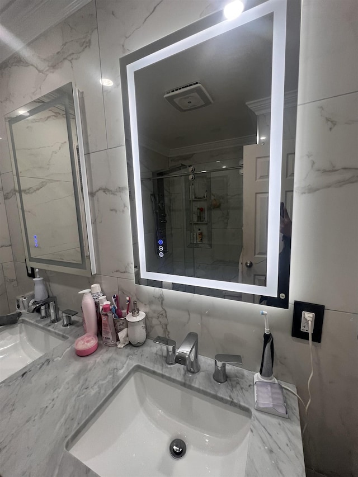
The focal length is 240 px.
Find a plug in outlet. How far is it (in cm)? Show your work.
Pixel: (303, 322)
Edge pixels: (306, 301), (307, 340)
Apparent span = sqrt((307 - 306)^2 + (340 - 301)^2) = 39 px
True span ≈ 11.5 cm
Distance = focal length * true span / apparent span = 240 * 11.5 / 39 = 70.8 cm
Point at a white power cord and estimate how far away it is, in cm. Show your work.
Pixel: (307, 406)
Edge pixels: (302, 435), (311, 313)
Apparent span = sqrt((311 - 302)^2 + (435 - 313)^2) = 122 px
True span ≈ 35.2 cm
Distance = focal length * true span / apparent span = 240 * 35.2 / 122 = 69.2 cm
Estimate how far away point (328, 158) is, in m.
0.641
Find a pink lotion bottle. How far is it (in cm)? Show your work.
Pixel: (89, 312)
Edge pixels: (85, 289), (92, 334)
Apparent span = sqrt((92 - 85)^2 + (334 - 289)^2) = 46 px
True span ≈ 18.2 cm
Distance = focal length * true span / apparent span = 240 * 18.2 / 46 = 95.0 cm
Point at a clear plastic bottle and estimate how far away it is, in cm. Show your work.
Pixel: (108, 326)
Edge pixels: (106, 303), (109, 345)
Apparent span = sqrt((109 - 106)^2 + (345 - 303)^2) = 42 px
True span ≈ 16.7 cm
Distance = focal length * true span / apparent span = 240 * 16.7 / 42 = 95.4 cm
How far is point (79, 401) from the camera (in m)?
0.711
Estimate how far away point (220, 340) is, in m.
0.827
